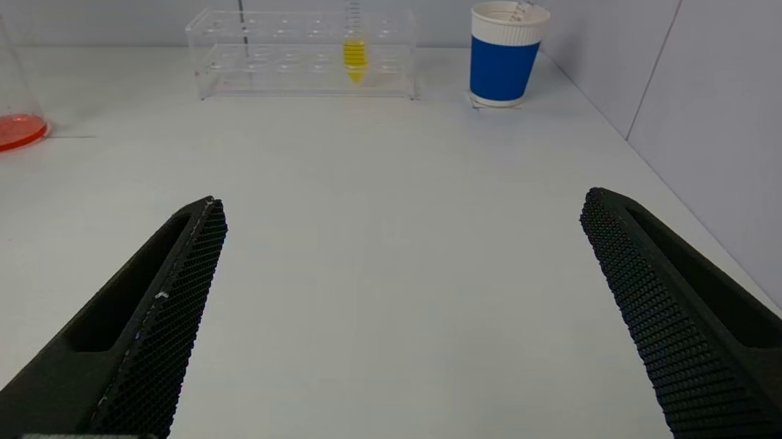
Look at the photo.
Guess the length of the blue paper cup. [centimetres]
~10.9 cm.
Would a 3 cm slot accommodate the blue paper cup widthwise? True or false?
False.
